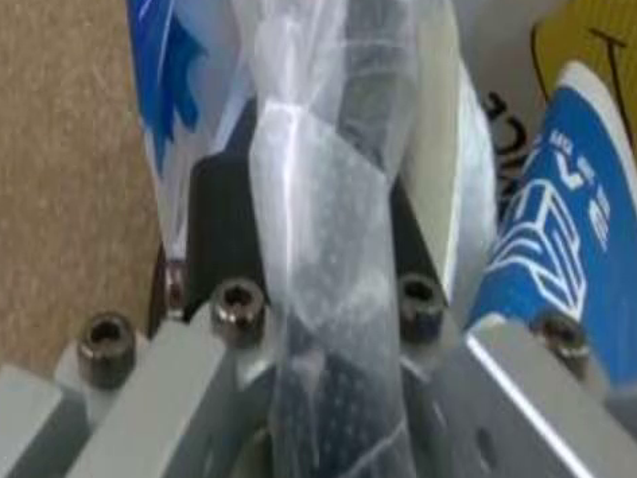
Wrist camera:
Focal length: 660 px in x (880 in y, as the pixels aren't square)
Can you measure the spot at pixel (28, 173) to the spot at pixel (20, 269) (cm)? Digits only.

4.4

Quick check: how far is the spot at pixel (57, 111) from the spot at pixel (54, 18) (cm)? Digits only.

4.8

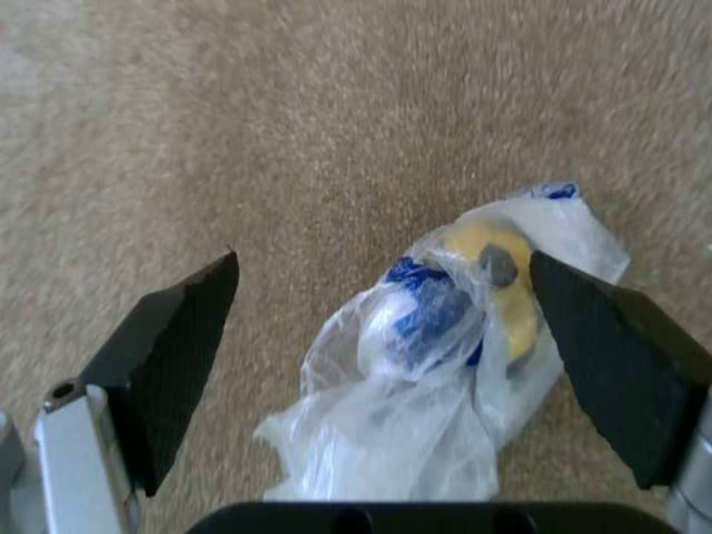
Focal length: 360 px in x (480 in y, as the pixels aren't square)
Can you measure the spot at pixel (665, 125) to the spot at pixel (582, 336) (cm)? Digits only.

10.4

Quick check: how far is the spot at pixel (173, 383) from the spot at pixel (93, 462) (cm)? Digits only.

2.6

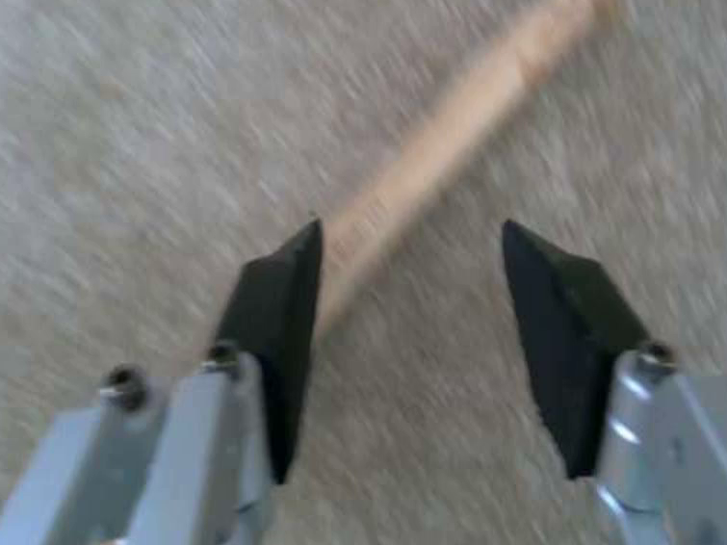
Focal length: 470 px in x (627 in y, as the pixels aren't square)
Can you measure the spot at pixel (568, 244) to the wooden stick @ (464, 122) (cm)? Digits only.

4.3

Quick check: how far is the spot at pixel (34, 419) from the spot at pixel (104, 234) (cm)? Digits only.

4.2

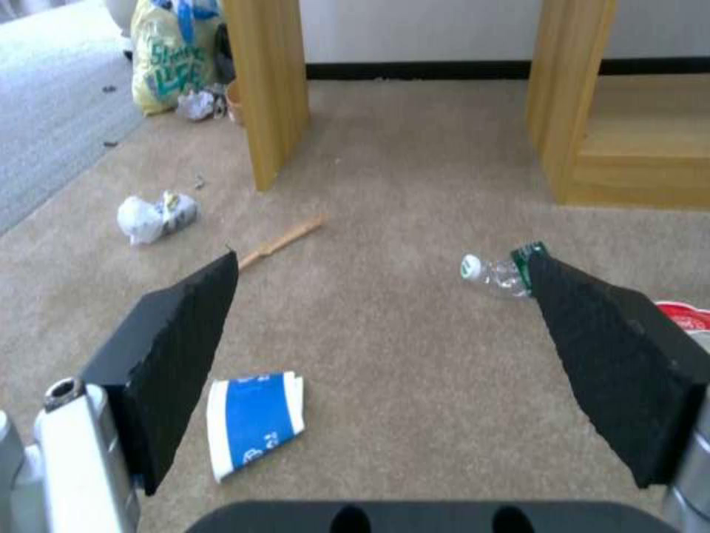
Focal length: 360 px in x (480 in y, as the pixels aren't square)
Can you measure the plastic bottle @ (492, 272) to the wooden stick @ (285, 240) (cm)? Digits only.

39.2

Quick check: how far is the spot at pixel (452, 402) from the blue-white paper cup @ (255, 422) (cm)? Digits only.

26.0

